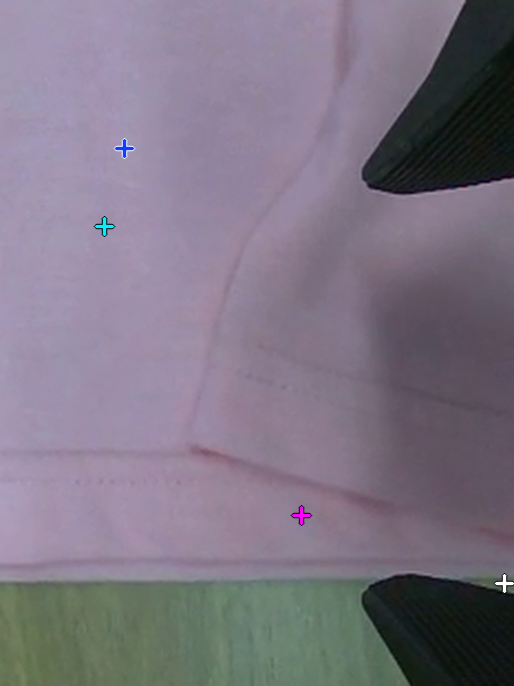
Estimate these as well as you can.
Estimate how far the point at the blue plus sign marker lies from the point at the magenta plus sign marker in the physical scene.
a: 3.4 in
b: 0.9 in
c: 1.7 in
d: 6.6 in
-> a: 3.4 in
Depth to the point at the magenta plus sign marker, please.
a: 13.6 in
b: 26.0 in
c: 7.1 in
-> c: 7.1 in
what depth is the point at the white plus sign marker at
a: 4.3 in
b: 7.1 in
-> b: 7.1 in
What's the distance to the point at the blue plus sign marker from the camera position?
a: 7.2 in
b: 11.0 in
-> a: 7.2 in
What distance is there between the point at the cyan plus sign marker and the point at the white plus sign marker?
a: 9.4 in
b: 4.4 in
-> b: 4.4 in
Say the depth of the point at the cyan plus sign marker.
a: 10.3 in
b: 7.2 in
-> b: 7.2 in
